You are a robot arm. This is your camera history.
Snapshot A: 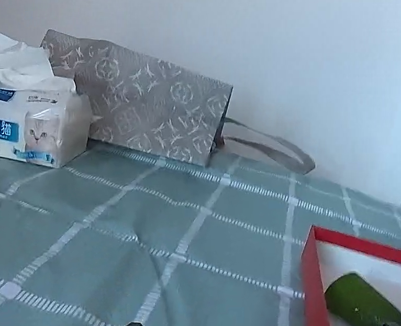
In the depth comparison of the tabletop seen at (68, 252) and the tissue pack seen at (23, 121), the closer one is the tabletop.
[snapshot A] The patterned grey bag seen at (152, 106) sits 53.1 centimeters from the camera.
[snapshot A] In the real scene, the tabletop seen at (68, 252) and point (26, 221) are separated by 5.7 centimeters, point to point.
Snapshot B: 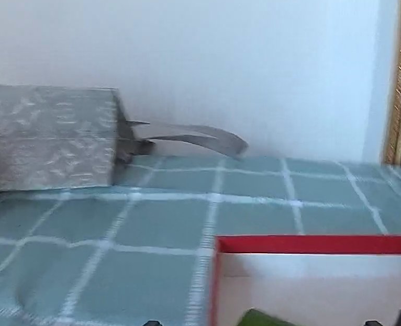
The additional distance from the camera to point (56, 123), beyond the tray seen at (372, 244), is 16.6 centimeters.
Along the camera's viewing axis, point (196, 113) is 74.5 centimeters out.
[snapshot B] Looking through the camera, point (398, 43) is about 57.9 centimeters away.
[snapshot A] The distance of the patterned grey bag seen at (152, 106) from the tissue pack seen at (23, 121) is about 18.4 centimeters.
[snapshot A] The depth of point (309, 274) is 28.9 centimeters.
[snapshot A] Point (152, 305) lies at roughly 24.2 centimeters from the camera.
